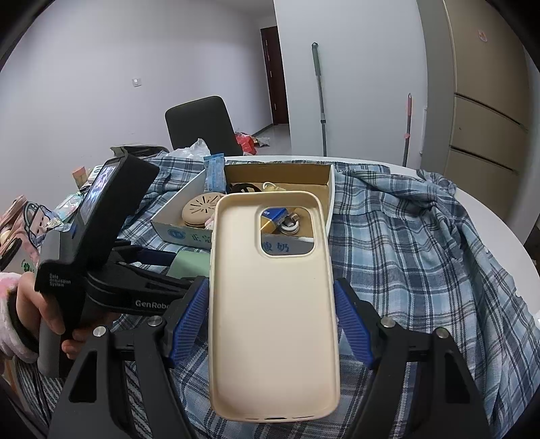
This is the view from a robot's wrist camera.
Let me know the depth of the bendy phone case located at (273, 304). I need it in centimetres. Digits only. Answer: 11
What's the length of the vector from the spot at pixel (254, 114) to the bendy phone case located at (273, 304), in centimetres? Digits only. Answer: 373
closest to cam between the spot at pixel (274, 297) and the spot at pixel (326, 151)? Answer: spot at pixel (274, 297)
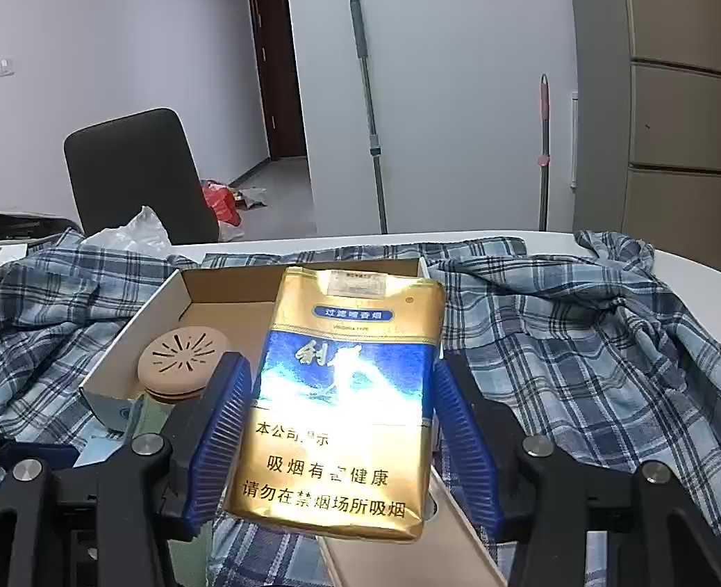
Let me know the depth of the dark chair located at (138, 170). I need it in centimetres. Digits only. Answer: 99
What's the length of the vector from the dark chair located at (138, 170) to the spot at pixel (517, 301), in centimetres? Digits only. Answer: 102
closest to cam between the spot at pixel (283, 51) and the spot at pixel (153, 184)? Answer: spot at pixel (153, 184)
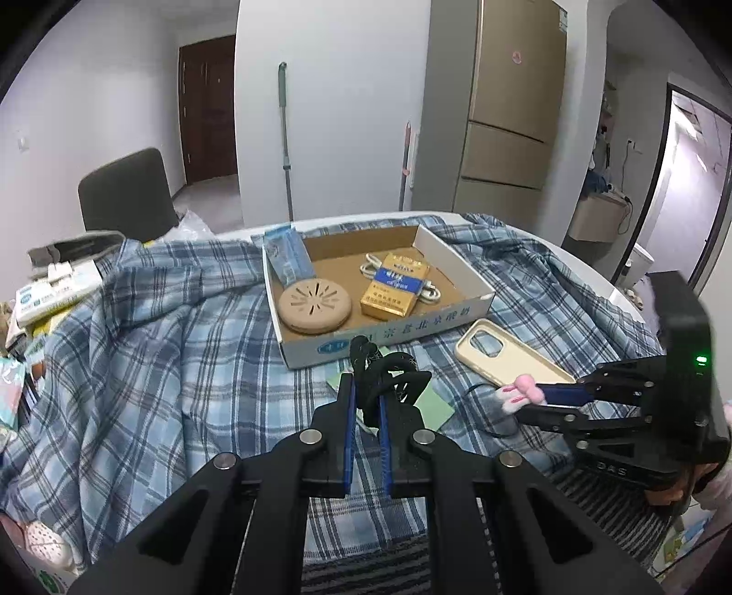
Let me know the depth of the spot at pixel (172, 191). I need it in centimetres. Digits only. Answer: 269
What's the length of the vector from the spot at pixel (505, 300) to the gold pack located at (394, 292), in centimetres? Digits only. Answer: 17
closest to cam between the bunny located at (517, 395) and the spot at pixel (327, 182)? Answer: bunny located at (517, 395)
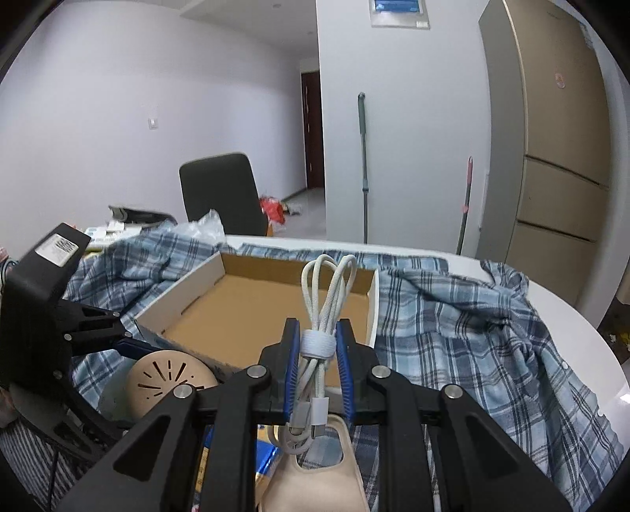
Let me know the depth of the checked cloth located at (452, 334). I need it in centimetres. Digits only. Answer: 24
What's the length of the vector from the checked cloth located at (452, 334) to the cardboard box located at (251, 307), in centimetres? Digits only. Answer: 25
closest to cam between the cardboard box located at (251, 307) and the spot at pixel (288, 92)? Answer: cardboard box located at (251, 307)
